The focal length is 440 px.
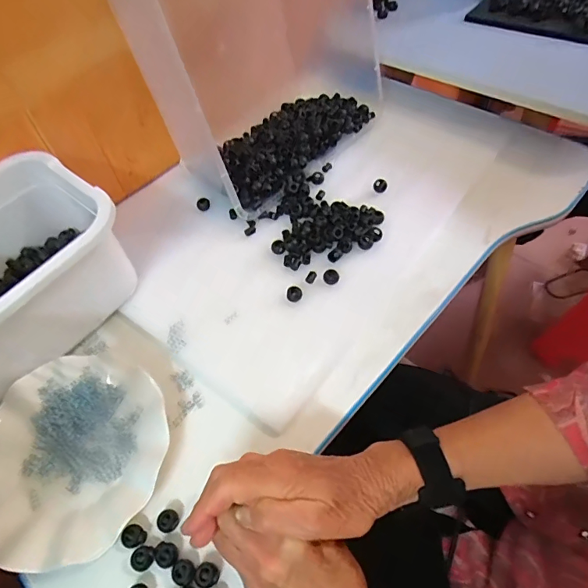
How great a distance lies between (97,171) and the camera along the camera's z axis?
1.958 ft

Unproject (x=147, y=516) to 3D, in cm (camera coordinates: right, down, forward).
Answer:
(-12.8, 19.4, 38.3)

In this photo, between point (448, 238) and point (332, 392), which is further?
point (448, 238)

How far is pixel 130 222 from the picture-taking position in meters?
0.598

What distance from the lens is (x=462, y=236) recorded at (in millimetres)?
538

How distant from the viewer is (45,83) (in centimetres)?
53.3

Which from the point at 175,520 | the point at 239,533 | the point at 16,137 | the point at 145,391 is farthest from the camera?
the point at 16,137

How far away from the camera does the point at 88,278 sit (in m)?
0.451

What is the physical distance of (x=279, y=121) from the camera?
65.6cm

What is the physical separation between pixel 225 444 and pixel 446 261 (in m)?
0.320

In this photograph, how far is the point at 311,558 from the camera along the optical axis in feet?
0.999

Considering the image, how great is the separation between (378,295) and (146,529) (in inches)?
12.61

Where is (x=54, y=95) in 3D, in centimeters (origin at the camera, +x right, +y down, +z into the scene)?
(-29.2, -24.2, 53.8)

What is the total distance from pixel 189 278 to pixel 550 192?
47.5 cm

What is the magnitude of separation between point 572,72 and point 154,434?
0.802m

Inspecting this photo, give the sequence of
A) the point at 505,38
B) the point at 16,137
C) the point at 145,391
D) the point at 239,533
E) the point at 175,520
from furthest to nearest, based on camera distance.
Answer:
the point at 505,38 → the point at 16,137 → the point at 145,391 → the point at 175,520 → the point at 239,533

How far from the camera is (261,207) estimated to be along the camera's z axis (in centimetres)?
56.7

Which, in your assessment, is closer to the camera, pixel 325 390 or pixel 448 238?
pixel 325 390

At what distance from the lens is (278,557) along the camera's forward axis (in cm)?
30.2

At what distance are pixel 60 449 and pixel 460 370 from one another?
88.5 centimetres

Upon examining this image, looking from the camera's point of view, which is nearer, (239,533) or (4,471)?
(239,533)

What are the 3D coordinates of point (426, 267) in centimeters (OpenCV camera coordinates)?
(15.6, -3.2, 51.6)

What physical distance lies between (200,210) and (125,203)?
0.117m
